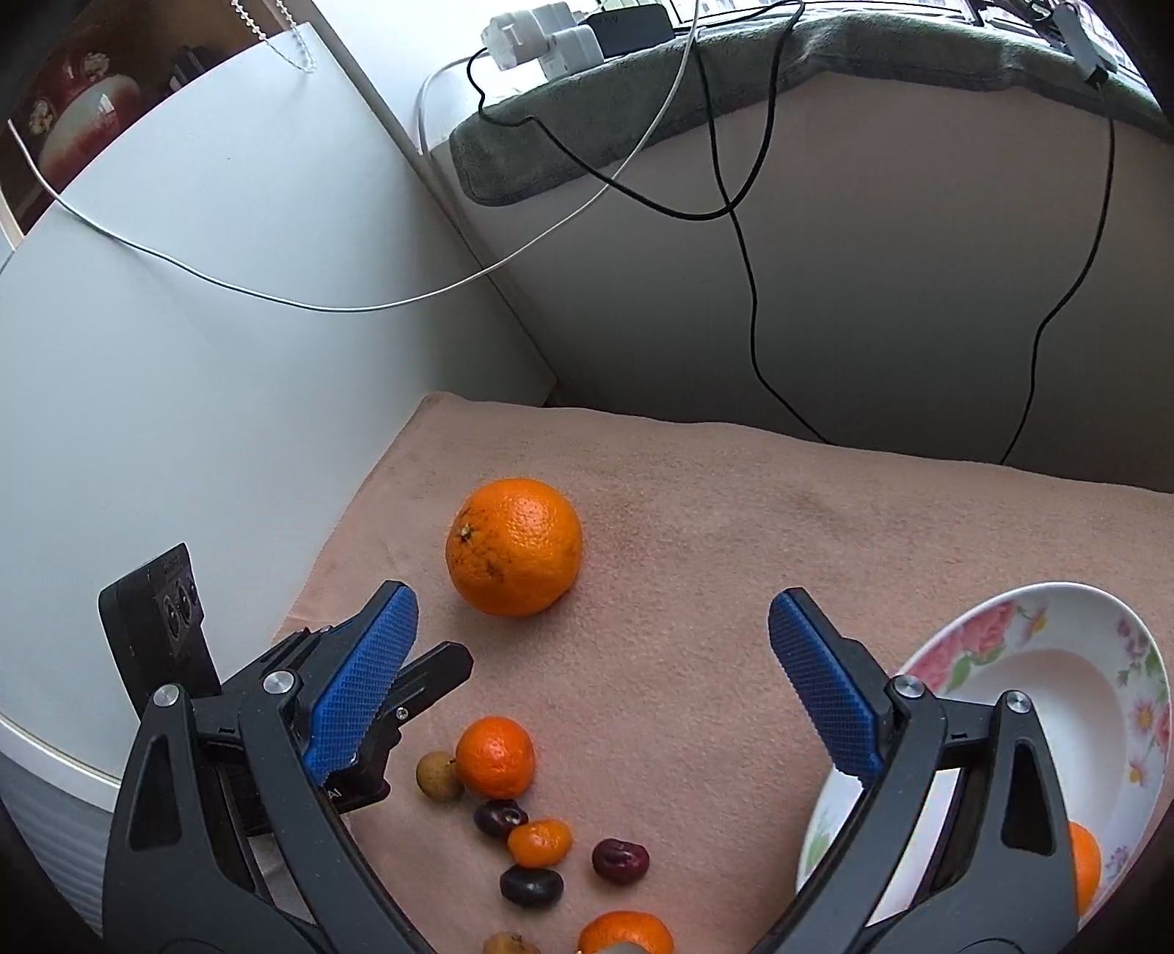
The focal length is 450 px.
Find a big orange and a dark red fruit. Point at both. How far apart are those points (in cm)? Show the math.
Big orange: pixel (515, 538), depth ~ 20.2 cm
Dark red fruit: pixel (499, 816), depth ~ 15.3 cm
Offset in the image plane ~ 12.4 cm
Depth offset = 20.2 - 15.3 = 4.9 cm
Distance = sqrt(offset in the image plane**2 + depth offset**2) = sqrt(12.4**2 + 4.9**2) = 13.3 cm
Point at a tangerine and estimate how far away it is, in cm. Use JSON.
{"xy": [495, 750], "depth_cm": 16.1}
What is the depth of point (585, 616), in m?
0.217
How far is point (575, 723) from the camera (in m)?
0.185
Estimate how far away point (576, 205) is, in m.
0.313
